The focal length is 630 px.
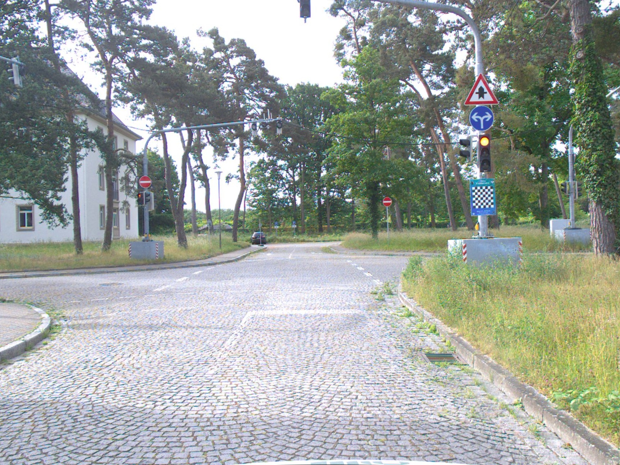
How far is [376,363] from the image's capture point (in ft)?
23.5

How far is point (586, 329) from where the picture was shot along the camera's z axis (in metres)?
6.85

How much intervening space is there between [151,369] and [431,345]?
3.78 m

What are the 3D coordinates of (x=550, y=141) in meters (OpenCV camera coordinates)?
(17.27, -6.26, 44.46)

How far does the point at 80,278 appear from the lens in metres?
23.7

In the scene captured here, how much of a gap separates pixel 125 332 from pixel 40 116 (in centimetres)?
2166

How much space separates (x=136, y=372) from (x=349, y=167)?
128 feet

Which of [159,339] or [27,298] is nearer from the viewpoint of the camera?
[159,339]

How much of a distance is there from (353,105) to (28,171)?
23.6 meters

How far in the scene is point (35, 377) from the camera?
24.0 ft

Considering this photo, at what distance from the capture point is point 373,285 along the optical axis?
55.0ft

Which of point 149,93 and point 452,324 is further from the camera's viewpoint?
point 149,93

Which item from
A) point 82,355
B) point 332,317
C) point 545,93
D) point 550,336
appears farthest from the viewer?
point 545,93

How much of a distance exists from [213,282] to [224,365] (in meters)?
12.4

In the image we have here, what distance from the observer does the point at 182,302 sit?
14317 millimetres

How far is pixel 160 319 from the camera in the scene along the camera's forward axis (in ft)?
37.9

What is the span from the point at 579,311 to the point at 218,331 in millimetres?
5230

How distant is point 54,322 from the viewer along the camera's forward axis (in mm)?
12695

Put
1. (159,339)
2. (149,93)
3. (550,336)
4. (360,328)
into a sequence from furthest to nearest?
(149,93) > (360,328) > (159,339) > (550,336)

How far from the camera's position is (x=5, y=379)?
744cm

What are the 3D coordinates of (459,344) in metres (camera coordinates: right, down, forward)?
(1.99, 1.42, 8.27)

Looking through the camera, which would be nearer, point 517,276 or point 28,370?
point 28,370

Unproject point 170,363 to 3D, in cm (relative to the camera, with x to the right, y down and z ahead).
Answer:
(-163, 146, 736)
